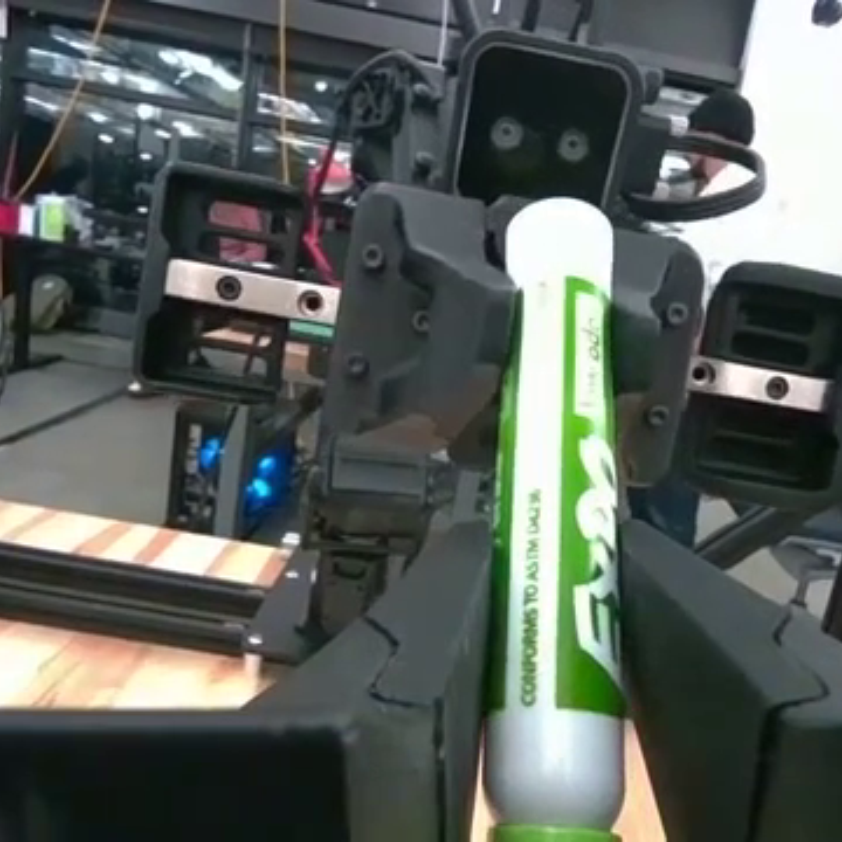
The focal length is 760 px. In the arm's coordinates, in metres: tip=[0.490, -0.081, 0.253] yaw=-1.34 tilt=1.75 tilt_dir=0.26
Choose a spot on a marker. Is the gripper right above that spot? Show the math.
Marker: pixel (550, 468)
Spot straight below the gripper: (556, 560)
Error right in the image ≈ -0.005 m
Error up in the image ≈ -0.006 m, after correcting for the viewing angle (in raw pixels, the point is above the landing spot)
Image right, in the arm's axes = (cos(yaw), sin(yaw)) = (cos(-1.34), sin(-1.34)) = (0.229, -0.973)
Image up, in the arm's axes = (-sin(yaw), cos(yaw)) = (0.973, 0.229)
Move = error right × image right + error up × image up = -0.005 × (0.229, -0.973) + (-0.006) × (0.973, 0.229) = (-0.007, 0.003) m
New position = tip + move = (0.490, -0.081) + (-0.007, 0.003) = (0.483, -0.078) m
Length of the move = √((-0.007)² + 0.003²) = 0.008 m
Lined up (within 0.02 m)? 0.008 < 0.02, so yes
